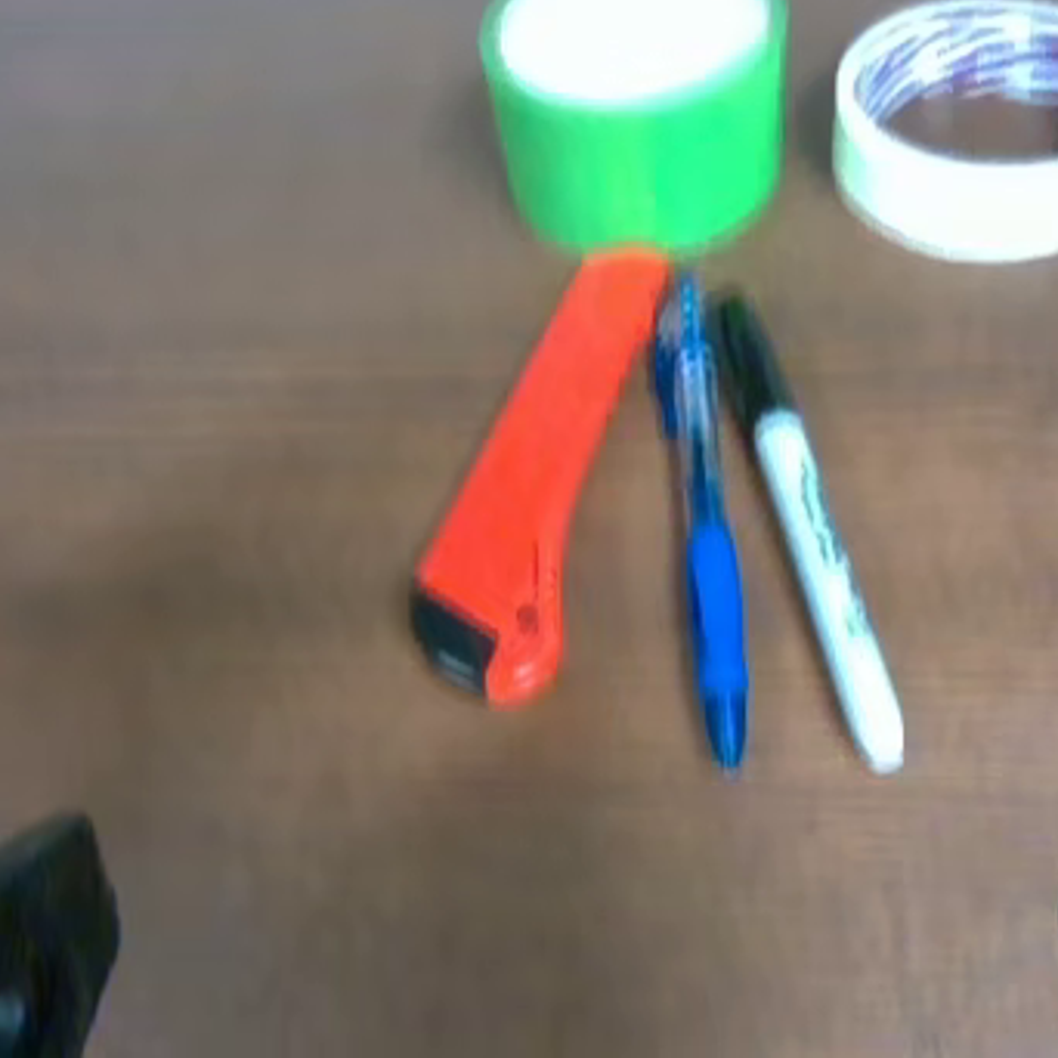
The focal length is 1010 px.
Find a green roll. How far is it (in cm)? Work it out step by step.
Pixel: (638, 32)
Endpoints: (493, 98), (781, 98)
Apparent size = 781 − 493 = 288 px
Real size ≈ 8.2 cm
Depth = focal length × real size / apparent size = 1010 × 8.2 / 288 = 28.8 cm
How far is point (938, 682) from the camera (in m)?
0.218
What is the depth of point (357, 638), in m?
0.240
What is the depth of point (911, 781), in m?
0.206
